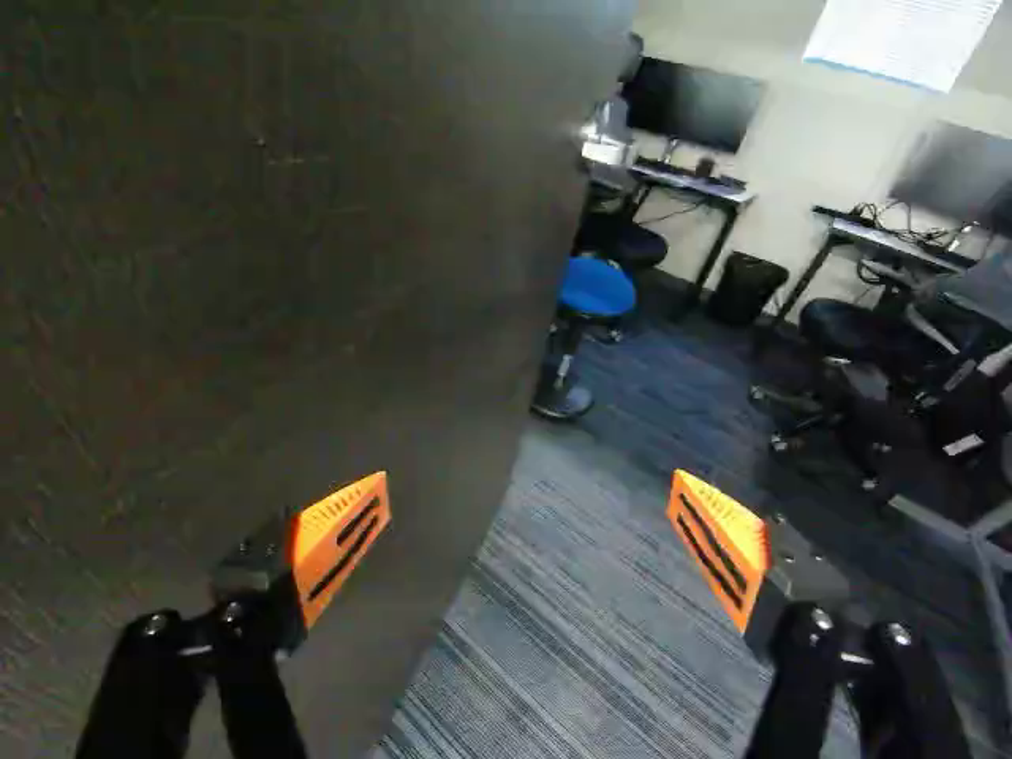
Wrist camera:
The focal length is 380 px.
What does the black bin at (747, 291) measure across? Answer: approx. 0.33 m
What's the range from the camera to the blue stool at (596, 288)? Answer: approx. 1.26 m
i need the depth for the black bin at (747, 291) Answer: approx. 2.40 m
